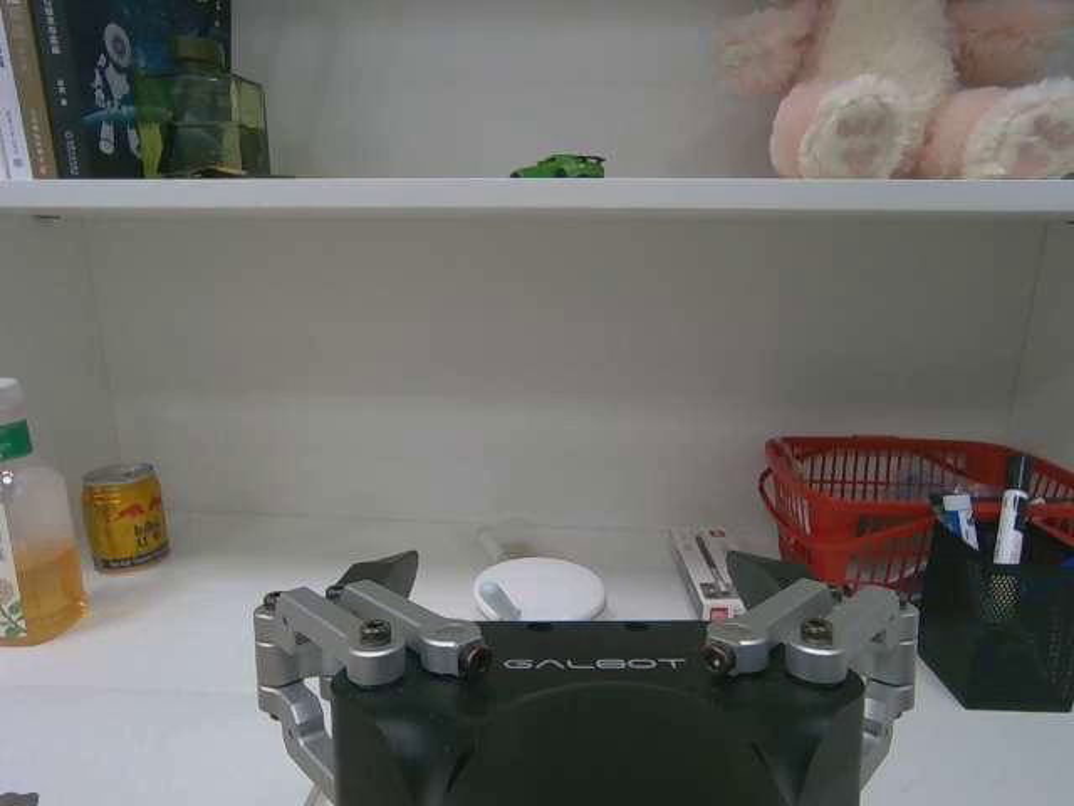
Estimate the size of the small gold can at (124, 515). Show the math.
Actual size ≈ 9.7 cm
Edge pixels: (117, 466), (132, 567)
Size in pixels = √((132 - 117)² + (567 - 466)²) = 102 px
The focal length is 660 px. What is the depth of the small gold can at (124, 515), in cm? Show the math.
Depth = focal length × actual size / size in pixels = 660 × 9.7 / 102 = 62.8 cm
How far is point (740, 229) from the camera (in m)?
0.641
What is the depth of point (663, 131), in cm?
62.4
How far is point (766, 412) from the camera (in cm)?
68.4
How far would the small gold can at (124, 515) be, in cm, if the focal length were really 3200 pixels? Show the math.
Depth = focal length × actual size / size in pixels = 3200 × 9.7 / 102 = 304.3 cm
